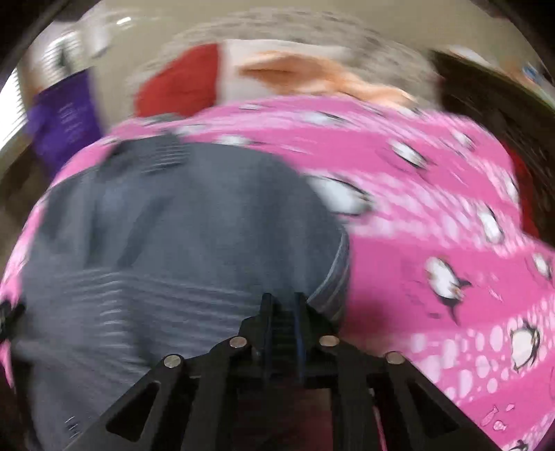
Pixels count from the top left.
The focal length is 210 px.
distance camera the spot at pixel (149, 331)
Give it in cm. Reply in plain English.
It's roughly 10.6cm from the lens.
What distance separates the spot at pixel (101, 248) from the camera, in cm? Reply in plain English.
Approximately 14.5cm.
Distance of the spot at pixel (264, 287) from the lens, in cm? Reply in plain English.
11.8cm or so.
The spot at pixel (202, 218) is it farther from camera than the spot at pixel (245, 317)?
yep
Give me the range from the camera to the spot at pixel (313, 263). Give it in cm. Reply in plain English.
I'd say 12.2cm.
